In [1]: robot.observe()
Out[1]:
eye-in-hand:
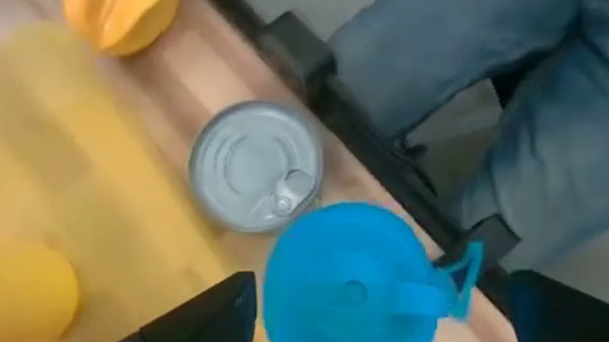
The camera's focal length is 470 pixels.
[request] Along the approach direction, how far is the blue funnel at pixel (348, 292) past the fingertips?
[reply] 12 mm
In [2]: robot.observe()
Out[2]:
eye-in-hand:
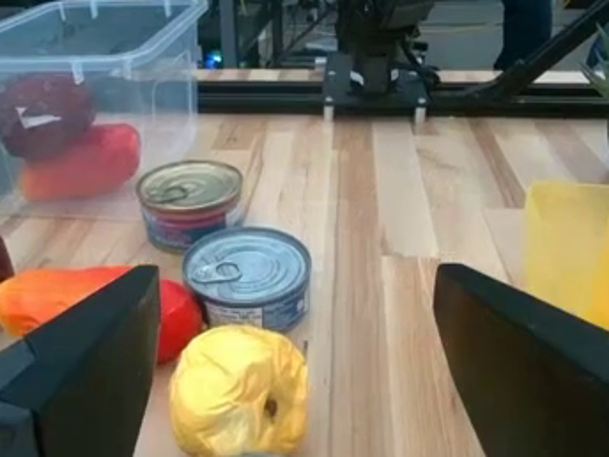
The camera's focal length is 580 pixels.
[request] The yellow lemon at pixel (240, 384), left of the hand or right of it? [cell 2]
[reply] Left
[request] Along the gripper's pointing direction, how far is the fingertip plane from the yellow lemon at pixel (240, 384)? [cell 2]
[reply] 111 mm
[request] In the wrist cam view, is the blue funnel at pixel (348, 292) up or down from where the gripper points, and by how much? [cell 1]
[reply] 10 mm down
